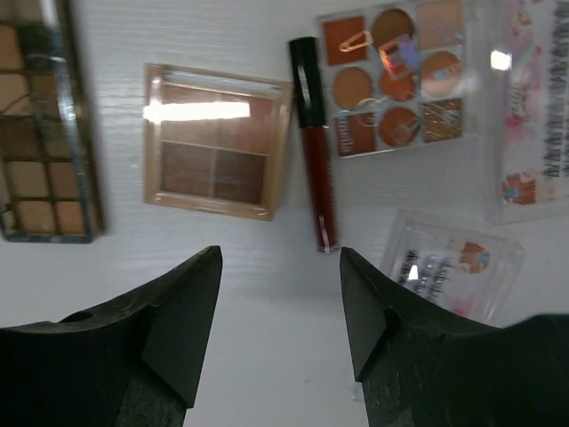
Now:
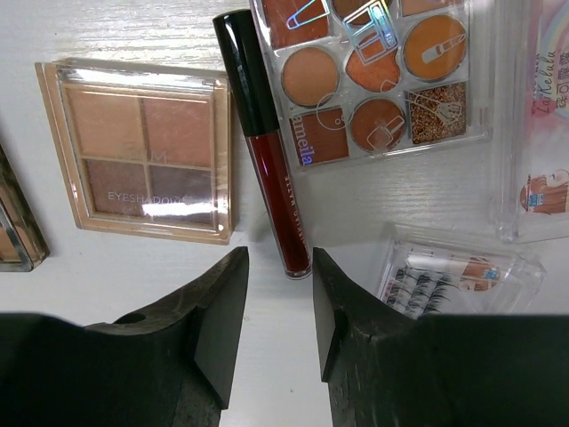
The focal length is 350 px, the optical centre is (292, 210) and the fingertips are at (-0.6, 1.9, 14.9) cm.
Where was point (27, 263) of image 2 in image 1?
[89, 235]
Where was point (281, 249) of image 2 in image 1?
[315, 227]
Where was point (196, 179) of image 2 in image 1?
[253, 163]
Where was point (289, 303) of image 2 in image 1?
[314, 281]
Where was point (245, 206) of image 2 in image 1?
[289, 189]
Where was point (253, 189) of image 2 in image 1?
[298, 174]
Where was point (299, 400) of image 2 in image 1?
[317, 392]
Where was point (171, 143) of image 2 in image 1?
[238, 132]
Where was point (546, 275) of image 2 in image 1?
[526, 254]
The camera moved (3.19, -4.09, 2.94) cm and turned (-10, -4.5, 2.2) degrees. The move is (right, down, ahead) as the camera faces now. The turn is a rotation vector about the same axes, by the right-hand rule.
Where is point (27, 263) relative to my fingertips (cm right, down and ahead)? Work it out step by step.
Match in image 1: (89, 235)
Lens distortion: small
Without the rotation = (89, 235) rotated by (10, 4.5, -2.2) degrees = (124, 181)
Parallax in x = 124 - 27 = 97 px
Pixels from centre = 124 - 292 = -168 px
Depth = (focal length * move right - pixels from centre * move ahead) / parallax = (350 * 3.19 - (-168) * 2.94) / 97 = (1116.5 - (-493.92)) / 97 = 1610.42 / 97 = 16.6 cm
Right of the camera ~ -12.8 cm
Down from the camera ~ 2.5 cm
Offset = (right, down, depth) - fingertips = (-12.8, 2.5, 16.6) - (-0.6, 1.9, 14.9) = (-12.2, 0.6, 1.7) cm
Between the fingers? no
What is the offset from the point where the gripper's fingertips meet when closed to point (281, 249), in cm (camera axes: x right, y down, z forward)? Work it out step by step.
Match in image 1: (315, 227)
Lens distortion: small
Without the rotation = (315, 227) rotated by (10, 4.5, -2.2) degrees = (343, 164)
Parallax in y = 164 - 249 = -85 px
Pixels from centre = 164 - 210 = -46 px
Depth = (focal length * move down - pixels from centre * move ahead) / parallax = (350 * (-4.09) - (-46) * 2.94) / (-85) = (-1431.5 - (-135.24)) / (-85) = -1296.26 / (-85) = 15.3 cm
Right of the camera = (x - centre x) * depth / focal length = (281 - 292) * 15.3 / 350 = -0.5 cm
Down from the camera = (y - centre y) * depth / focal length = (249 - 210) * 15.3 / 350 = 1.7 cm
Offset = (right, down, depth) - fingertips = (-0.5, 1.7, 15.3) - (-0.6, 1.9, 14.9) = (0.1, -0.2, 0.4) cm
Between the fingers? yes
